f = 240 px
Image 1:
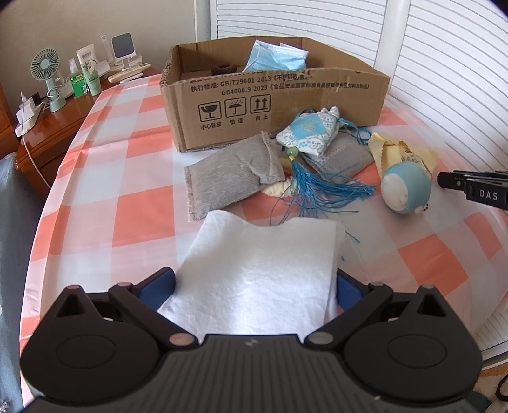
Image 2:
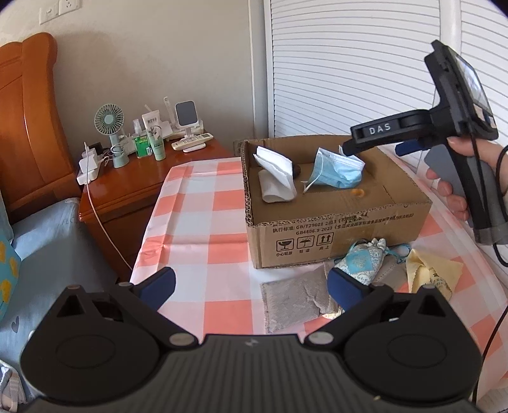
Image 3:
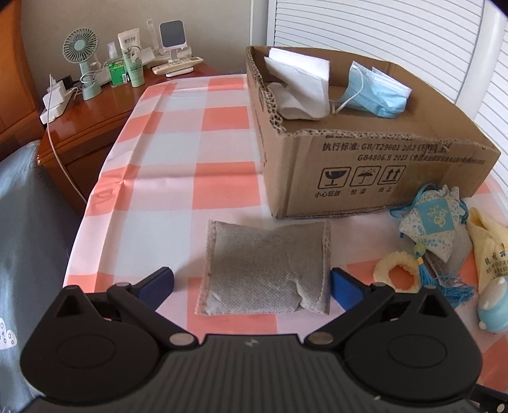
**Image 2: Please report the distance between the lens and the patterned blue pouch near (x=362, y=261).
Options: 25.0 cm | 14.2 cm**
25.0 cm

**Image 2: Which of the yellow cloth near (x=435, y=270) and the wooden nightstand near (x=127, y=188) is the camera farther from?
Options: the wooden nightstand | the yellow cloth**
the wooden nightstand

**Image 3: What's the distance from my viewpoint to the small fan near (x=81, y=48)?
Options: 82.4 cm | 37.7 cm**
37.7 cm

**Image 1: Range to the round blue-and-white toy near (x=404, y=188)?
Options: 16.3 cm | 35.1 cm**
16.3 cm

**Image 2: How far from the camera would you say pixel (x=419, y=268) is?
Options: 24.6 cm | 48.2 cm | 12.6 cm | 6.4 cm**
24.6 cm

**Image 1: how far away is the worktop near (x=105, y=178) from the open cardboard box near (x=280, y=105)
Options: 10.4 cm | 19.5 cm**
19.5 cm

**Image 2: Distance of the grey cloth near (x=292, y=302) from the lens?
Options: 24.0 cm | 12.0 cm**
24.0 cm

